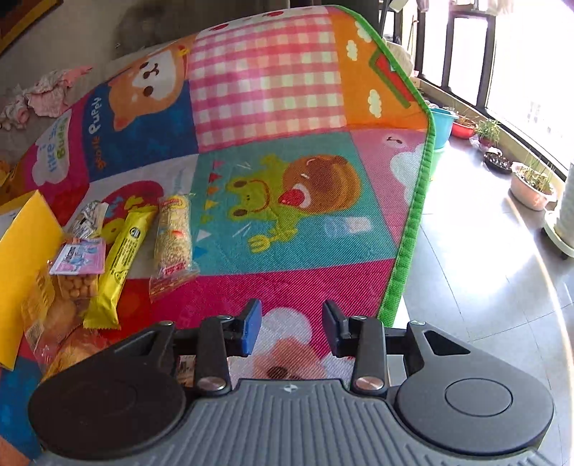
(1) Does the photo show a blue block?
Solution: No.
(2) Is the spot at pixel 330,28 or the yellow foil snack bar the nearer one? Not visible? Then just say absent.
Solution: yellow foil snack bar
